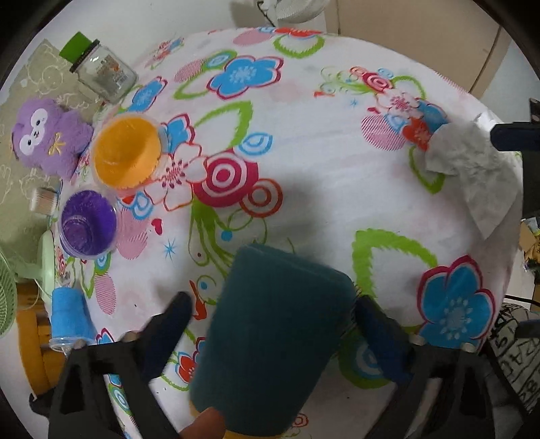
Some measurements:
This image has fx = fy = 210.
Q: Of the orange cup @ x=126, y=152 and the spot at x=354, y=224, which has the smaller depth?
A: the spot at x=354, y=224
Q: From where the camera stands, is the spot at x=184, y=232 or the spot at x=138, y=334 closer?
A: the spot at x=138, y=334
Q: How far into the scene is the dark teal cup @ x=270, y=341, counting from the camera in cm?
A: 8.9 cm
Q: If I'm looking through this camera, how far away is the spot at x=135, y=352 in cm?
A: 6.3 cm
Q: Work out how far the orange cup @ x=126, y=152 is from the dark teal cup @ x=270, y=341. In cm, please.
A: 22.3 cm
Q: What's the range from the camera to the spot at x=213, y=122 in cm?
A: 16.7 cm
